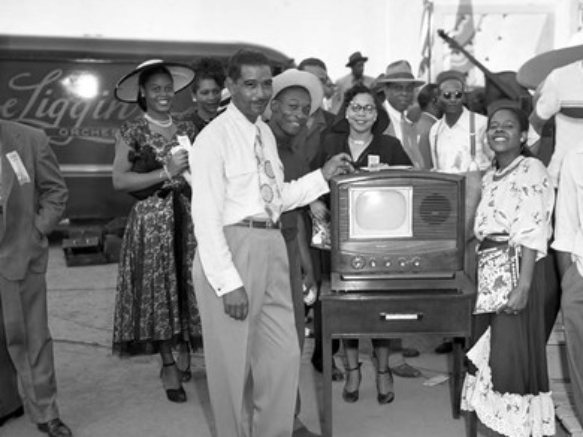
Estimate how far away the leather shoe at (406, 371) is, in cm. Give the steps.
Edge pixels: (391, 371), (420, 371)
Physical size across the view ≈ 18.7 cm
Size in pixels = 420 - 391 = 29 px
Focal length ≈ 800 px
Depth = focal length × physical size / size in pixels = 800 × 18.7 / 29 = 515.9 cm
